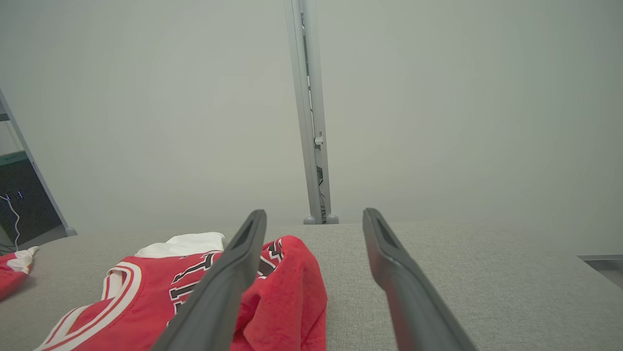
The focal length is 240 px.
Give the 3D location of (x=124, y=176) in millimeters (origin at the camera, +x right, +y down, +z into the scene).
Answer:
(-621, -58, 787)

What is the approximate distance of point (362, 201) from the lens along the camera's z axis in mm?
735

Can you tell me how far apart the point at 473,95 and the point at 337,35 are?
1.208 ft

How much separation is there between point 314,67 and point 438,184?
1.534ft

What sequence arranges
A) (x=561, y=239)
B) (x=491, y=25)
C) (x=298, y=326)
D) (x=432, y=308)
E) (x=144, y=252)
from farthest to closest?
(x=561, y=239), (x=491, y=25), (x=144, y=252), (x=298, y=326), (x=432, y=308)

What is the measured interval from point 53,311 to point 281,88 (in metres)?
0.606

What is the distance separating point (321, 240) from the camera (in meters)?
0.407

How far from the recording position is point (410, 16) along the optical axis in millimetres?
547

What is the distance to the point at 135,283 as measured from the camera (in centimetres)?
28.0

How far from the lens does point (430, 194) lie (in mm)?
697

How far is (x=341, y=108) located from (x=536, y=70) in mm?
467

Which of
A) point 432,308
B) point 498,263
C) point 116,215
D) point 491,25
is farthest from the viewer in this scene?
point 116,215

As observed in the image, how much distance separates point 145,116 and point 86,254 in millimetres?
436

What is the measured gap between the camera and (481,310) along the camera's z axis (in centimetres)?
24.2

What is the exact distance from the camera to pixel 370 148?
2.208 feet

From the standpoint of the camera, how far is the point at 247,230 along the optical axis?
0.305 ft

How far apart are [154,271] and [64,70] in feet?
2.641

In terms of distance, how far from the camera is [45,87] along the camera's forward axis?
0.700 m

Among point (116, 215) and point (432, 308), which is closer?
point (432, 308)

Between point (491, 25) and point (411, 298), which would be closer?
point (411, 298)

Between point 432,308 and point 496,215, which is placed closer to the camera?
point 432,308

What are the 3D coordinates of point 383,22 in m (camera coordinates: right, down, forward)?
(0.171, -0.406, 0.559)

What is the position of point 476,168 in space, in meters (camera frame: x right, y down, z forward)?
(0.453, -0.069, 0.650)
